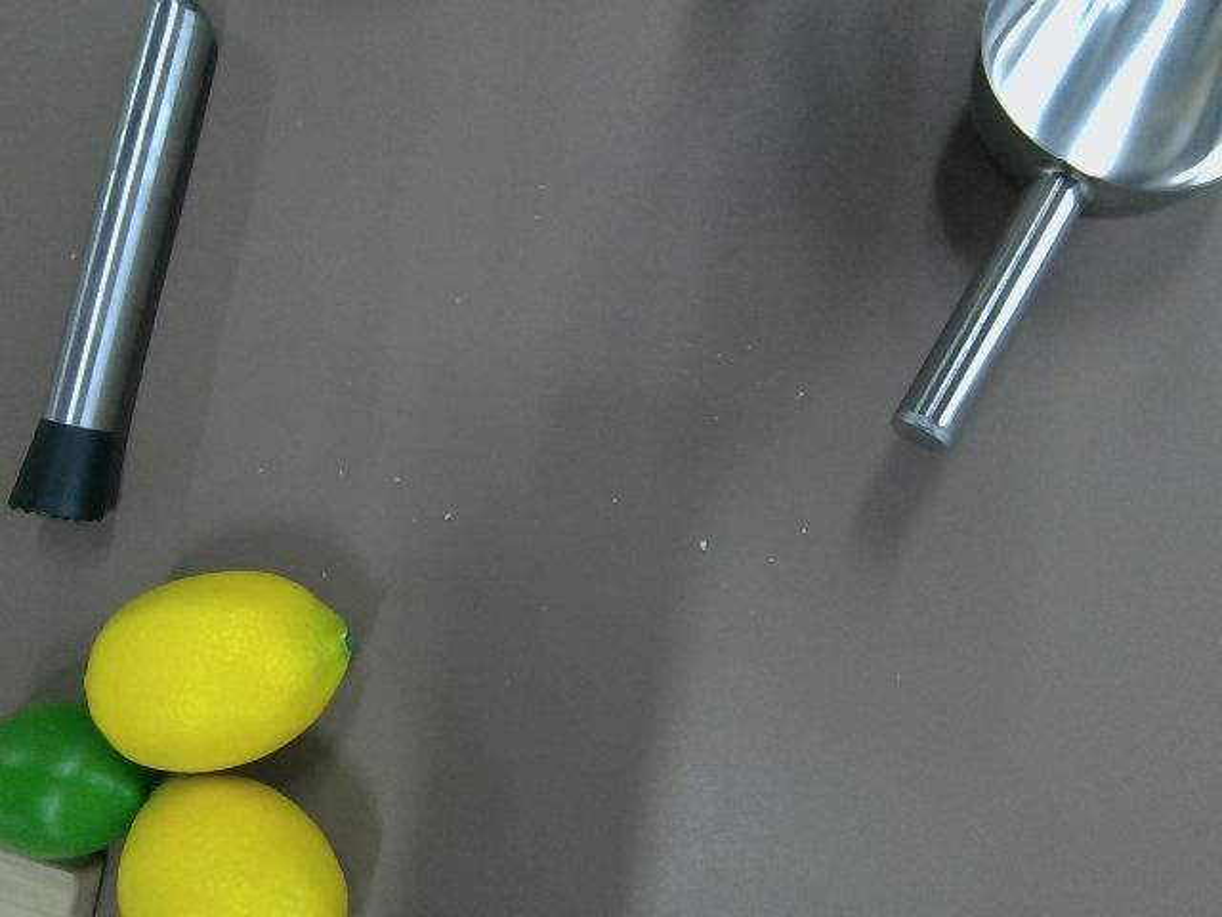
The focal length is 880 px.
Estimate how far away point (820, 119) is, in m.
0.330
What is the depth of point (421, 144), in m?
0.347
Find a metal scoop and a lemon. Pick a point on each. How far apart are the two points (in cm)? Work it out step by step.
Metal scoop: pixel (1096, 94), depth ≈ 29.1 cm
Lemon: pixel (214, 667), depth ≈ 28.7 cm
Offset across the image ≈ 34.5 cm
Depth offset = 29.1 - 28.7 = 0.4 cm
Distance = √(offset across the image² + depth offset²) = √(34.5² + 0.4²) = 34.5 cm
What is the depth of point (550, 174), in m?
0.340
